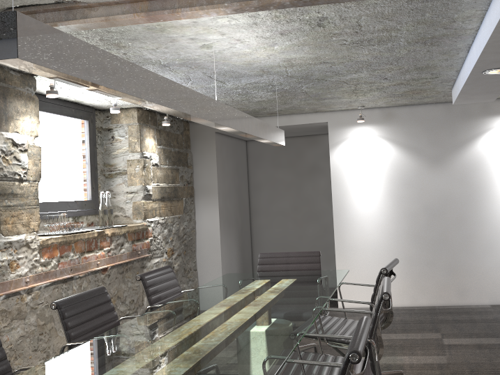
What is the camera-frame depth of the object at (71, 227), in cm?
467.6
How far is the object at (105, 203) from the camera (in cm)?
507.3
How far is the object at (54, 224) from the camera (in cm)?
446.3
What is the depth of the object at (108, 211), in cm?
516.5
